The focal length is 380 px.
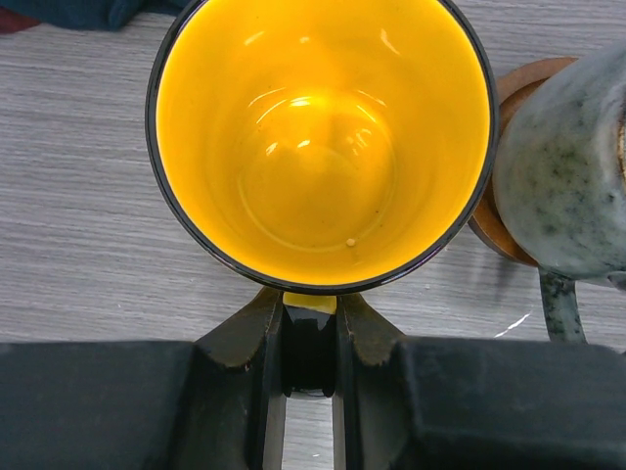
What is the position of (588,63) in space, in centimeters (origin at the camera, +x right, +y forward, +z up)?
(9.6, 13.2, 6.1)

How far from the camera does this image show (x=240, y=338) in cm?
8.3

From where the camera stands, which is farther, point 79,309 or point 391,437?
point 79,309

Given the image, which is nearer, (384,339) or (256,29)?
(384,339)

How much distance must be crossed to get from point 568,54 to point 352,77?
0.149 meters

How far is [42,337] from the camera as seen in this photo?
0.679 ft

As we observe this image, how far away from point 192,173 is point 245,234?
28 millimetres

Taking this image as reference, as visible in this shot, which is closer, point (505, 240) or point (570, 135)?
point (570, 135)

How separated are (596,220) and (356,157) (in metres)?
0.084

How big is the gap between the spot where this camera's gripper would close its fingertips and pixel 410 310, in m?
0.082

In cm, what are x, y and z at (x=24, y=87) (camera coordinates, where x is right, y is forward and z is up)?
(-15.9, 20.8, 8.2)

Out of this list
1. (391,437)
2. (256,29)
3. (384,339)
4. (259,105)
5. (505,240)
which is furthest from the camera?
(505,240)

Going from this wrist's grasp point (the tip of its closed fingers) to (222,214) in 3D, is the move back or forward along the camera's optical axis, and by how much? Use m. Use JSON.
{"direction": "back", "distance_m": 0.029}

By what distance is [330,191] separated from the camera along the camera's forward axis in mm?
152

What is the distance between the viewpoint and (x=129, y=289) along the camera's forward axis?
0.207 metres

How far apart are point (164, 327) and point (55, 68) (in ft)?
0.507

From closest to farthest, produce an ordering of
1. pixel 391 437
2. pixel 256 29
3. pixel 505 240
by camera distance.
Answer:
pixel 391 437
pixel 256 29
pixel 505 240

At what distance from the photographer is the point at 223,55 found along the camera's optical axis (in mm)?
110

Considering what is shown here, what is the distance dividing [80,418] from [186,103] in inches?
3.60

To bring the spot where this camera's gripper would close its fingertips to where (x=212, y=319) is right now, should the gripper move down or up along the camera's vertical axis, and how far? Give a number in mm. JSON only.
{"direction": "down", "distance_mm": 28}

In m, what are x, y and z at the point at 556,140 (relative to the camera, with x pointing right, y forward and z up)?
(0.083, 0.130, 0.033)

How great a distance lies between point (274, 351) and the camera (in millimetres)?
81

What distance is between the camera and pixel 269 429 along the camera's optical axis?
6.9 cm

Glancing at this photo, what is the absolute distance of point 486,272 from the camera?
0.675ft

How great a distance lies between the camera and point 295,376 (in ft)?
0.359

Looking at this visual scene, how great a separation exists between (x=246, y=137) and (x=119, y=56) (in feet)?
0.402

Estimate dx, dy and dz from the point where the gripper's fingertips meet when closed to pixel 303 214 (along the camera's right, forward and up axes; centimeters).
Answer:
(-0.2, 0.2, 2.6)
